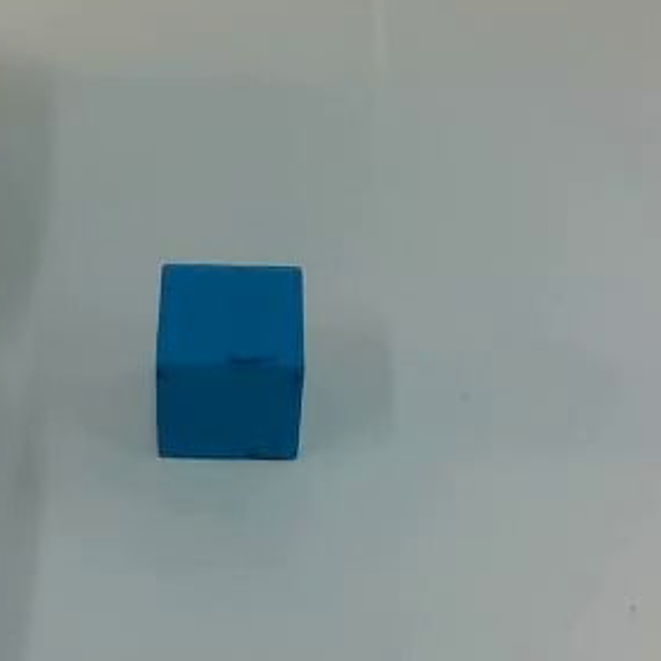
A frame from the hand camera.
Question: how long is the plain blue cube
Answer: I make the plain blue cube about 6.6 centimeters.

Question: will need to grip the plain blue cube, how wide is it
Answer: About 4.7 centimeters, judging by the image.

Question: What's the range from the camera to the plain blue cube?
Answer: 47.5 centimeters, roughly.

